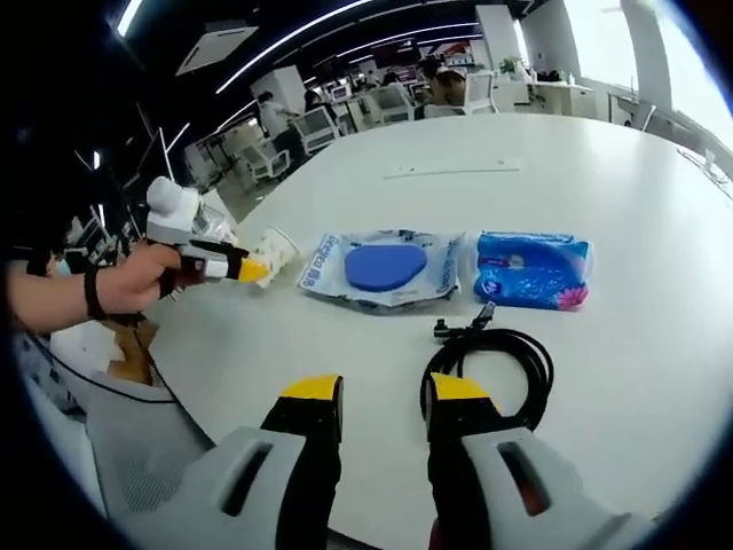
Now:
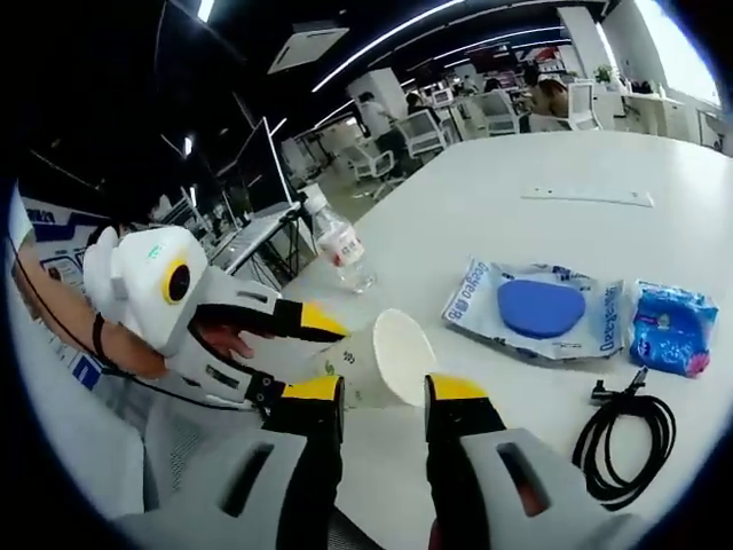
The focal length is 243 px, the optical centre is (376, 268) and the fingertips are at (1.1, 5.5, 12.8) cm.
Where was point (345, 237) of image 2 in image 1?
[220, 230]
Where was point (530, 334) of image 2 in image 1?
[373, 288]
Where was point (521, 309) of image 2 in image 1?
[364, 269]
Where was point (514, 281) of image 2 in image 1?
[361, 247]
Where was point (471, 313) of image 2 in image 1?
[322, 279]
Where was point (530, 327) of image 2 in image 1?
[372, 282]
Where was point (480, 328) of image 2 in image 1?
[328, 289]
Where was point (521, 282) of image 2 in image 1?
[367, 247]
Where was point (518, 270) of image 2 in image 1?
[365, 238]
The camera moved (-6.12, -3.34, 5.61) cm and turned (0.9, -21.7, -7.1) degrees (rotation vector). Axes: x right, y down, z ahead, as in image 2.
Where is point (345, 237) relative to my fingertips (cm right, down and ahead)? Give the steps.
Same point in image 1: (220, 230)
Lens distortion: too large to triangulate
Depth ≈ 35.1 cm
Right of the camera = (x − centre x) × depth ÷ focal length = (345 − 376) × 35.1 ÷ 243 = -4.5 cm
Down from the camera = (y − centre y) × depth ÷ focal length = (237 − 268) × 35.1 ÷ 243 = -4.5 cm
Offset = (right, down, depth) − fingertips = (-4.5, -4.5, 35.1) − (1.1, 5.5, 12.8) = (-5.6, -10.0, 22.3) cm
Is that point where the fingertips would close? no
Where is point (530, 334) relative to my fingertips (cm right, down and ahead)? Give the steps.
Same point in image 1: (373, 288)
Lens distortion: too large to triangulate
Depth ≈ 20.1 cm
Right of the camera ≈ 15.4 cm
Down from the camera ≈ 6.6 cm
Offset = (right, down, depth) − fingertips = (15.4, 6.6, 20.1) − (1.1, 5.5, 12.8) = (14.3, 1.1, 7.3) cm
Is that point where the fingertips would close? no
